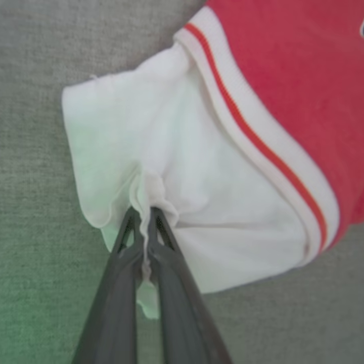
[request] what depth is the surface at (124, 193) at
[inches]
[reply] 3.5
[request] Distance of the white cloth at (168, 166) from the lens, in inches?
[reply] 3.7
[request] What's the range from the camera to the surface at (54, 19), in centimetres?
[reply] 8.2
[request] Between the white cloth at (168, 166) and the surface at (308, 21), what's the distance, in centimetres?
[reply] 9.3
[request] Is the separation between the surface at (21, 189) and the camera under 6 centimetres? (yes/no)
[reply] No.
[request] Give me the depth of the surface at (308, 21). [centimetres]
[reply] 11.4
